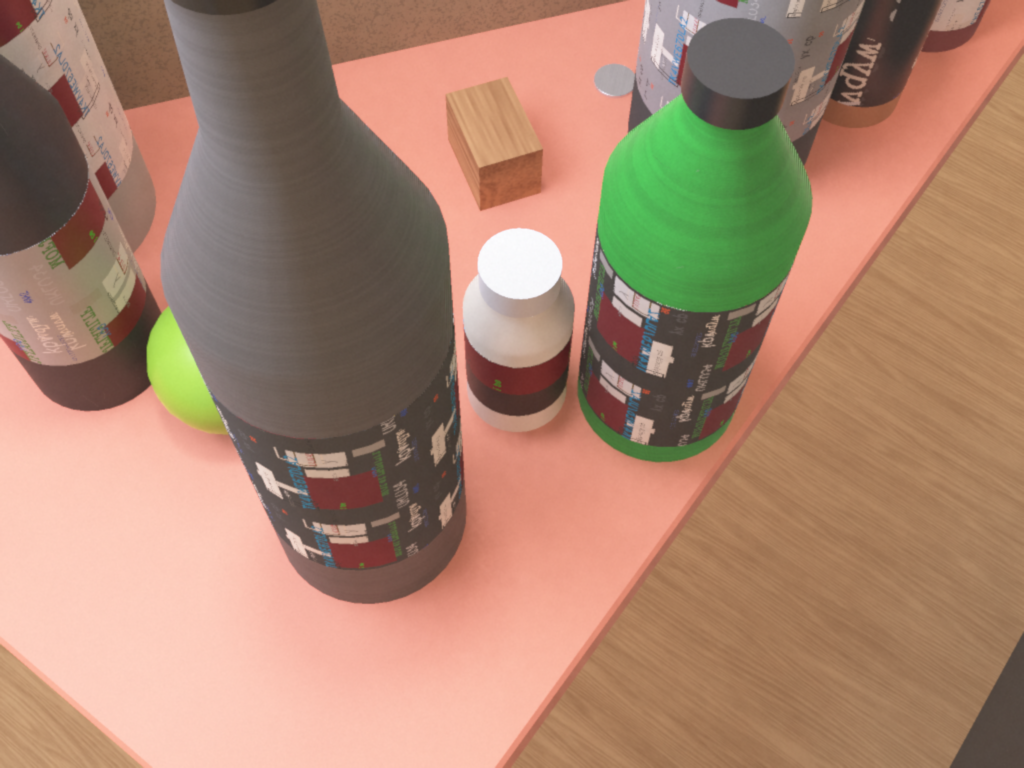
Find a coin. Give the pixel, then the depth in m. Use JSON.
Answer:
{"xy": [614, 80], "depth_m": 0.581}

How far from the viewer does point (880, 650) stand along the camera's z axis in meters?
1.26

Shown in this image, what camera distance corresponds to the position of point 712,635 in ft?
4.14

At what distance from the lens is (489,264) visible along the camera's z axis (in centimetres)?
41.8

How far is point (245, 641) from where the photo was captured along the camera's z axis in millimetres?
449

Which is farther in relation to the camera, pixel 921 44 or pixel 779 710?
pixel 779 710

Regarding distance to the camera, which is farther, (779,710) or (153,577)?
(779,710)

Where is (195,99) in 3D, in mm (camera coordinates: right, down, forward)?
(-66, -59, 245)

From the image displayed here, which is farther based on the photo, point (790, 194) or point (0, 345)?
point (0, 345)

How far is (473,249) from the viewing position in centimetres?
53.5

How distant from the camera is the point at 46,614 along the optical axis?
45.4cm

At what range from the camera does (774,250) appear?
0.36 metres

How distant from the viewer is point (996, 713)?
1.15m

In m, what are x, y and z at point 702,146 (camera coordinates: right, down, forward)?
(0.055, -0.069, 0.342)

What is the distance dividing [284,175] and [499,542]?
242 mm

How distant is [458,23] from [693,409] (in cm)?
25.7

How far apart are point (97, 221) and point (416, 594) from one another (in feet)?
0.60

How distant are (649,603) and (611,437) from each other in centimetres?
83.2
